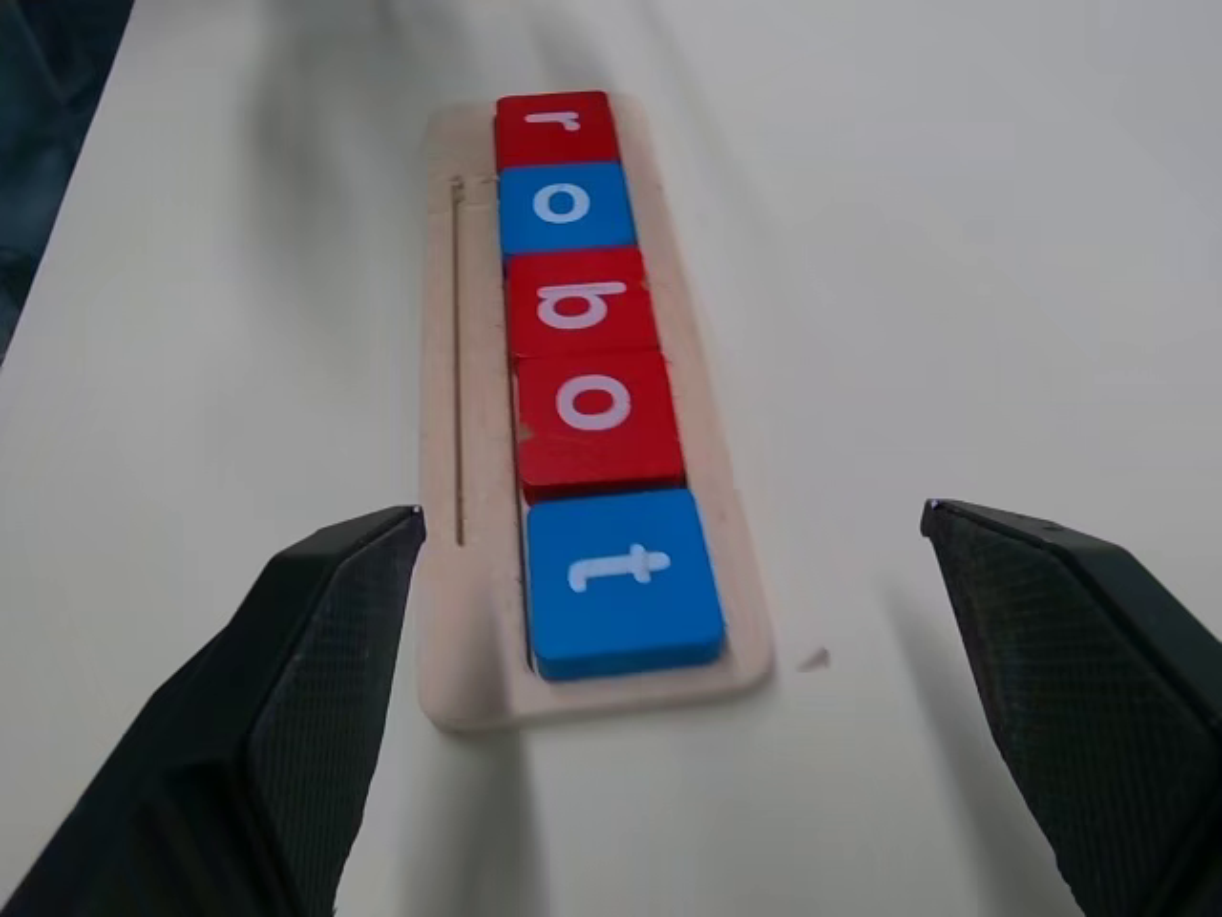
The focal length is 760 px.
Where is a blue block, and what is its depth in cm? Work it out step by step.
Position in the image: (625, 602)
Edge pixels: (530, 594), (712, 574)
Size in pixels = sqrt((712 - 530)^2 + (594 - 574)^2) = 183 px
Physical size ≈ 3.3 cm
Depth = focal length * physical size / size in pixels = 760 * 3.3 / 183 = 13.7 cm
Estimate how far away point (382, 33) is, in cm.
24.3
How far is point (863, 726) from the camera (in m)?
0.13
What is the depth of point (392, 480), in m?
0.16
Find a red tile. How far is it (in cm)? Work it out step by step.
Position in the image: (575, 300)
Edge pixels: (509, 308), (650, 298)
Size in pixels = sqrt((650 - 509)^2 + (308 - 298)^2) = 141 px
Physical size ≈ 3.2 cm
Depth = focal length * physical size / size in pixels = 760 * 3.2 / 141 = 17.2 cm
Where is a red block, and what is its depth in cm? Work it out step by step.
Position in the image: (596, 415)
Edge pixels: (517, 432), (673, 413)
Size in pixels = sqrt((673 - 517)^2 + (432 - 413)^2) = 157 px
Physical size ≈ 3.2 cm
Depth = focal length * physical size / size in pixels = 760 * 3.2 / 157 = 15.5 cm
